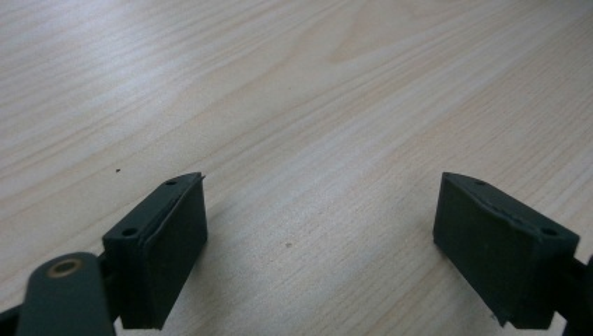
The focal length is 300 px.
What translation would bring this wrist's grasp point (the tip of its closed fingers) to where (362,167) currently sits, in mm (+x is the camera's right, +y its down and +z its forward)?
(17, -8, 7)

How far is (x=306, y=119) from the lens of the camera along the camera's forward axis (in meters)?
0.132

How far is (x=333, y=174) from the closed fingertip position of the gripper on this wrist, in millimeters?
9

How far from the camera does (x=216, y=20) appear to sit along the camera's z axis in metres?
0.164

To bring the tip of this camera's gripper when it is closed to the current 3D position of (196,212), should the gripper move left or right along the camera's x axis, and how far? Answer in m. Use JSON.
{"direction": "left", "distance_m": 0.038}

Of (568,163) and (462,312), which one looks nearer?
(462,312)

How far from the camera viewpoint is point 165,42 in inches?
6.10

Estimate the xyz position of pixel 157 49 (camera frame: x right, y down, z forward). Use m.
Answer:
(-0.070, -0.060, 0.152)

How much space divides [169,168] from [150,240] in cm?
6.4

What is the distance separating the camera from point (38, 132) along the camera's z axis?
0.417 feet

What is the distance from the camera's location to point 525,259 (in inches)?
2.40

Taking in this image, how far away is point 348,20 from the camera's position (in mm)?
166

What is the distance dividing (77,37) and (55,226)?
10.5cm

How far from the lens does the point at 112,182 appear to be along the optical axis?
116mm

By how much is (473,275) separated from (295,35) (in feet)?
0.441

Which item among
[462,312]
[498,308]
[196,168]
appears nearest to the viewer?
[498,308]

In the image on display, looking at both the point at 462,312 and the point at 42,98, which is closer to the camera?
the point at 462,312

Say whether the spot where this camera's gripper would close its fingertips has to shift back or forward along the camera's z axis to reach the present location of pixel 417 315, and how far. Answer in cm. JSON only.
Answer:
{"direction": "back", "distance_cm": 1.9}

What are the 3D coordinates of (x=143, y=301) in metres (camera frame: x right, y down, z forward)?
(-0.031, 0.027, 0.062)

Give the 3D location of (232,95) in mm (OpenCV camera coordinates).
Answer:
(-29, -33, 138)

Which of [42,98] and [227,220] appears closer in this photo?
[227,220]

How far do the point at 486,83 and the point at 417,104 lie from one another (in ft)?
0.126

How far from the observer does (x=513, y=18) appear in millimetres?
169

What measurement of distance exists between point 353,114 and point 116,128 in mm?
102

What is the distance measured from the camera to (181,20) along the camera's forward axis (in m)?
0.164

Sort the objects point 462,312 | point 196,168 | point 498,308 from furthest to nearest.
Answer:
point 196,168 > point 462,312 > point 498,308

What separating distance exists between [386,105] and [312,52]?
47 millimetres
